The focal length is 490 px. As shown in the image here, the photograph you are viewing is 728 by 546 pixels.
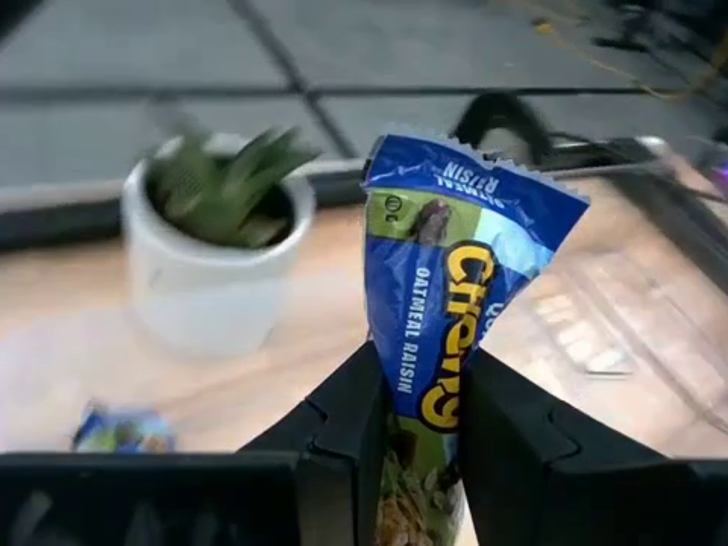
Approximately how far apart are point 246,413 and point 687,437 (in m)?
0.278

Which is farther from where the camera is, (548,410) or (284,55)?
(284,55)

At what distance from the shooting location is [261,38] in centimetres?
222.6

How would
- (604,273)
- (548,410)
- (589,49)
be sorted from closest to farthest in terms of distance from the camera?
(548,410) → (604,273) → (589,49)

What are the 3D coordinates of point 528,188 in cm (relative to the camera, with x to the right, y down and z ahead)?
(3.0, -1.5, 8.8)

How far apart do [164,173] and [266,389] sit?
0.110 m

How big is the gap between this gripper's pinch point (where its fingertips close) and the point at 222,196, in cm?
12.7

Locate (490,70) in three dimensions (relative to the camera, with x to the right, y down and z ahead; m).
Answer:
(0.721, -1.151, 2.778)

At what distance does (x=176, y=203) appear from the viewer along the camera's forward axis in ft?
0.649

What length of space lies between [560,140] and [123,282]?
16.55 inches

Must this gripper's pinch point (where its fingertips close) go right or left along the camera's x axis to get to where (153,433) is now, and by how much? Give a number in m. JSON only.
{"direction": "left", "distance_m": 0.093}

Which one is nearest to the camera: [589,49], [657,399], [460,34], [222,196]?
[222,196]

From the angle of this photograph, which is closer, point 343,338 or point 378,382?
point 378,382

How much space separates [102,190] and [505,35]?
3.522 m

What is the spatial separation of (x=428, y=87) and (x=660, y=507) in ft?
8.463

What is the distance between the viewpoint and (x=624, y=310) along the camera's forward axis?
375 mm

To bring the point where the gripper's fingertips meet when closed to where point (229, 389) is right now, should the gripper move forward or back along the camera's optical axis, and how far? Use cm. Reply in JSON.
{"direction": "forward", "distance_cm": 12.6}

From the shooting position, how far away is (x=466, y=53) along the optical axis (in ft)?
9.311

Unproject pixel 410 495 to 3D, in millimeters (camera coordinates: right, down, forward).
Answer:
(9, 41, 91)

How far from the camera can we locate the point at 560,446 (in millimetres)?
61

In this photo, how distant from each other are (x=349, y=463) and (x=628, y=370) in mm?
334

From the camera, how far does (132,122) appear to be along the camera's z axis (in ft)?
5.223

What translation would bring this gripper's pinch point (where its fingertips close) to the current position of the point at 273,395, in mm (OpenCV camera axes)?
(-57, 39, 131)

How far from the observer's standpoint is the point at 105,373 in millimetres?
221

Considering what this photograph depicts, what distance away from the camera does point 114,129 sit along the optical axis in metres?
1.543

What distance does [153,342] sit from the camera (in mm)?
238
